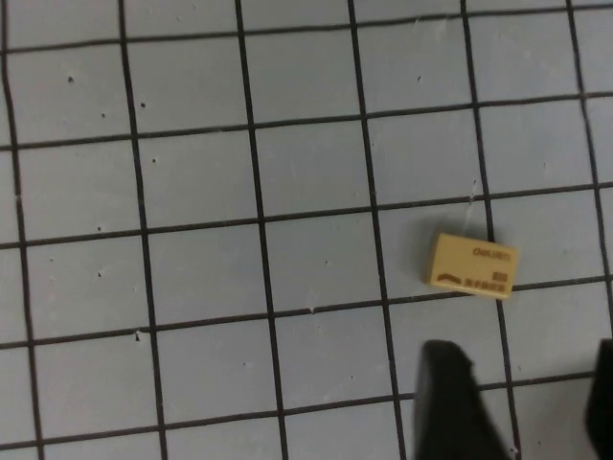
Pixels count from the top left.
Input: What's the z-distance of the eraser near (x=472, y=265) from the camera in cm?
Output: 23.0 cm
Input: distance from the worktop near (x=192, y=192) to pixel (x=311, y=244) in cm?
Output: 5.3 cm
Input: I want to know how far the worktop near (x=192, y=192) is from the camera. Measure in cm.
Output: 23.8 cm
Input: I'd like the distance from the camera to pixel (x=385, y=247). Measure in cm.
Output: 24.1 cm
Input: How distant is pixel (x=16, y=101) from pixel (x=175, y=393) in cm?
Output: 13.4 cm
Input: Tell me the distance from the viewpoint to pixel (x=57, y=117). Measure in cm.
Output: 23.6 cm
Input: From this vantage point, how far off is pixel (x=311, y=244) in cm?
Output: 23.9 cm
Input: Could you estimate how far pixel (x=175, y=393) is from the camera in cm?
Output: 23.3 cm
